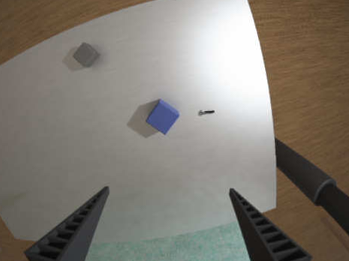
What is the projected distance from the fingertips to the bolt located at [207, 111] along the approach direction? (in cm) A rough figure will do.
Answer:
approx. 25 cm
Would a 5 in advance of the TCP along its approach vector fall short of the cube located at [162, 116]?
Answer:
yes
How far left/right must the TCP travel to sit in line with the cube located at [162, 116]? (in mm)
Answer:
13 mm left
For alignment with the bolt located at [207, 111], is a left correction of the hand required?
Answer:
no
